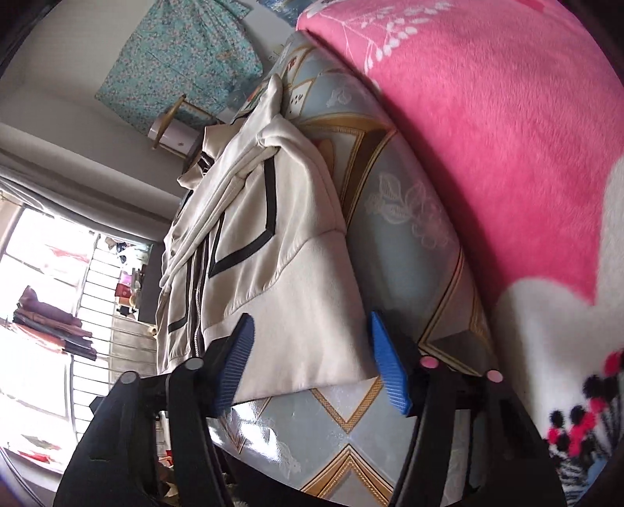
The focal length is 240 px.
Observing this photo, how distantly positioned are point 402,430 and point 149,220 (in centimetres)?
202.4

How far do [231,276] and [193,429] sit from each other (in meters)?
0.18

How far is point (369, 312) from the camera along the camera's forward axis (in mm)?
116

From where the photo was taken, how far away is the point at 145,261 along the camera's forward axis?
1420 mm

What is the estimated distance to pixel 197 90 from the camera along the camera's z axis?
142.1 centimetres

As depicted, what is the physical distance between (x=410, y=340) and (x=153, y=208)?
2.10 meters

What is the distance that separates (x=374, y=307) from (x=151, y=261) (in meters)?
1.72

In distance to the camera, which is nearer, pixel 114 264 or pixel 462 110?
pixel 462 110

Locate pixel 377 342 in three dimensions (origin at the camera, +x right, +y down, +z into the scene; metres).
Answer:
(0.030, 0.037, 0.098)

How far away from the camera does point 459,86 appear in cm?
8.9

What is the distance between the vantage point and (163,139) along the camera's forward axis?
1432mm

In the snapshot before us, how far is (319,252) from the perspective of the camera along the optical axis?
0.435 ft

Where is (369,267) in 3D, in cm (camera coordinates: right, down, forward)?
(3.1, 0.5, 12.1)

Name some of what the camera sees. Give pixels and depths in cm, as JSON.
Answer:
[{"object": "pink flowered blanket", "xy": [487, 136], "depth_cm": 8.1}]

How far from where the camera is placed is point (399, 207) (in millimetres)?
118

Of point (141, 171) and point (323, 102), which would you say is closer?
point (323, 102)

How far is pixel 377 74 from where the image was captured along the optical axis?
16.4 centimetres
